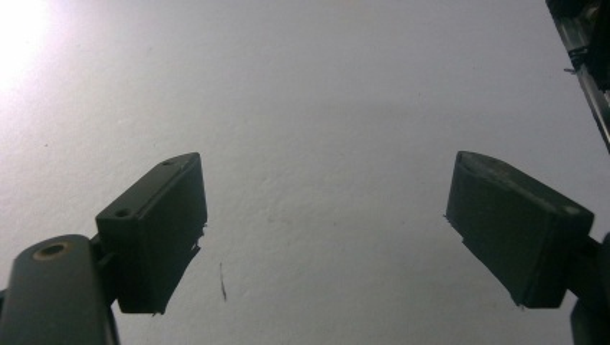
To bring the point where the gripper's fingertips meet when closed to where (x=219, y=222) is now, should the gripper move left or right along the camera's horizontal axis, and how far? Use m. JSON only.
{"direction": "left", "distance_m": 0.046}

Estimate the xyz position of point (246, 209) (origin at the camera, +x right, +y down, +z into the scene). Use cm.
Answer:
(-2.6, 1.6, 13.9)

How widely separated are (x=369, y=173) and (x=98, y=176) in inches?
5.25

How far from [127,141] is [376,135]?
0.130 m

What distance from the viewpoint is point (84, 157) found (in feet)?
0.533

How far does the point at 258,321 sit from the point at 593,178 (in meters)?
0.150

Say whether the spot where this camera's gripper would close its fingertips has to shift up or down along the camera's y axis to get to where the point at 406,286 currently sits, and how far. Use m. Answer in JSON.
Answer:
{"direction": "down", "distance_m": 0.037}

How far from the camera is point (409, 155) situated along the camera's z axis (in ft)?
0.477

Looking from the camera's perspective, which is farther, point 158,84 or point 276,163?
point 158,84

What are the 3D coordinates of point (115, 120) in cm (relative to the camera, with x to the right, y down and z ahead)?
(-10.5, -2.9, 17.4)

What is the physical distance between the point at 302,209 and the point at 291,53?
0.332 feet

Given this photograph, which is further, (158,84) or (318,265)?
(158,84)

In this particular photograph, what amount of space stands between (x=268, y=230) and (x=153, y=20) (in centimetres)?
18.1

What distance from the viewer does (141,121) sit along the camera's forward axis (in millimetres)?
172

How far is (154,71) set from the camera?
7.53 inches

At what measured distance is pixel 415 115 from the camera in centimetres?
15.6

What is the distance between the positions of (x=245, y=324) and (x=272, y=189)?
5.6 centimetres

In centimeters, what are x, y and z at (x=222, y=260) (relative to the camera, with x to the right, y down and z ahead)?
(-3.4, 3.7, 12.9)

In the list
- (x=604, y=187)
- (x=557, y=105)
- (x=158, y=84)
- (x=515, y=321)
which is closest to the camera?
(x=515, y=321)

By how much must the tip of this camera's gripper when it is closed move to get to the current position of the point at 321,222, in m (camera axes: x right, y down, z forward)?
(-0.002, 0.015, 0.021)

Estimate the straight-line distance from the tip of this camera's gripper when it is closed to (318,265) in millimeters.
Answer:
33

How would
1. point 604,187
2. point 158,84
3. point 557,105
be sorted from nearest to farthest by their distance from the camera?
point 604,187 < point 557,105 < point 158,84

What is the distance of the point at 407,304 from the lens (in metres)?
0.114

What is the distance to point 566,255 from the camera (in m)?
0.064

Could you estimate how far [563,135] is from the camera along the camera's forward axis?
5.64 inches

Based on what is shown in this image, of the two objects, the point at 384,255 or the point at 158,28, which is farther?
the point at 158,28

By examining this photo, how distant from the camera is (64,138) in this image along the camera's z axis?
0.170 m
